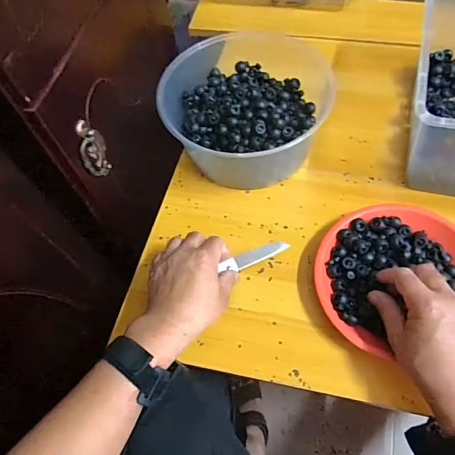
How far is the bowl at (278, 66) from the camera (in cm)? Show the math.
Opposite edges: (155, 99), (335, 99)
Physical size ~ 26.1 cm
Apparent size = 335 - 155 = 180 px
Focal length ~ 390 px
Distance = focal length * physical size / apparent size = 390 * 26.1 / 180 = 56.5 cm
